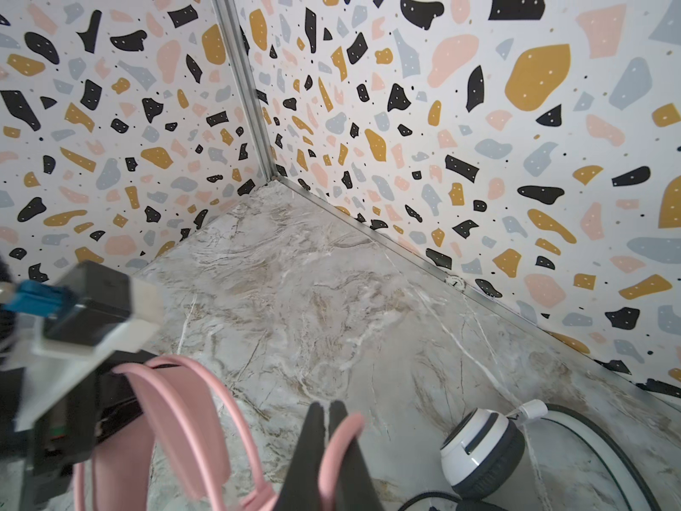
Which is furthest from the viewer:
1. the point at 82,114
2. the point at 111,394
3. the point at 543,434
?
the point at 82,114

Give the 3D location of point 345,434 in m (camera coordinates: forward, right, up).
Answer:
(0.077, 0.001, -0.044)

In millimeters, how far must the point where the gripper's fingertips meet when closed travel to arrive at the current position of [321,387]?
384

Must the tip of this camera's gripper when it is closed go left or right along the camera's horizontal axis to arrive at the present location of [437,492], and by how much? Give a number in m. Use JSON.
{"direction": "right", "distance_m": 0.125}

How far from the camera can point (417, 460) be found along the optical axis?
0.388 m

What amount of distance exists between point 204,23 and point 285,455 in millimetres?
747

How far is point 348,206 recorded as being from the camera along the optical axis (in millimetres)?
697

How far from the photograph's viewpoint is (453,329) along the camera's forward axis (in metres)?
0.498

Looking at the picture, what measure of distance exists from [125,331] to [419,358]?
1.370ft

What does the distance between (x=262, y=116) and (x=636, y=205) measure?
2.341 ft

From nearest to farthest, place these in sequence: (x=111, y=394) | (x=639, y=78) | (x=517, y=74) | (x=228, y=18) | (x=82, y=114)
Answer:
1. (x=111, y=394)
2. (x=639, y=78)
3. (x=517, y=74)
4. (x=82, y=114)
5. (x=228, y=18)

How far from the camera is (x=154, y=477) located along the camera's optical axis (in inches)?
15.22

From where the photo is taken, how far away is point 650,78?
0.901ft

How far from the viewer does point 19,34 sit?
0.405 m

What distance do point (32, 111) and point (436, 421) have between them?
2.562 ft

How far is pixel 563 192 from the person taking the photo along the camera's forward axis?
1.229ft

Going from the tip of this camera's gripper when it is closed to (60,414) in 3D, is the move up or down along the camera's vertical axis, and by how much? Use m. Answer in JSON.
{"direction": "down", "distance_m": 0.037}

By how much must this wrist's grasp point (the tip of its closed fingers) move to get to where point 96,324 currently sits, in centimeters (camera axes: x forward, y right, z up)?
(4.5, -11.8, 1.7)

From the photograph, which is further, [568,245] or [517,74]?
[568,245]

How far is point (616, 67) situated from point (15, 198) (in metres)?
0.855

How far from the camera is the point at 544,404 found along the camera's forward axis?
0.378 m

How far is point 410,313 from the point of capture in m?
0.520

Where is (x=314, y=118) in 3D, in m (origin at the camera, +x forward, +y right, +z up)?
(0.602, -0.057, 0.271)

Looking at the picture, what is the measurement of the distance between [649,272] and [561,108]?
21.6cm

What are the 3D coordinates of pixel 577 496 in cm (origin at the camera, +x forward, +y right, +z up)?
(36.2, 28.4, -27.1)

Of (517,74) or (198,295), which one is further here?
(198,295)

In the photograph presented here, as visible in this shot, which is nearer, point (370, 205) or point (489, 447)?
point (489, 447)
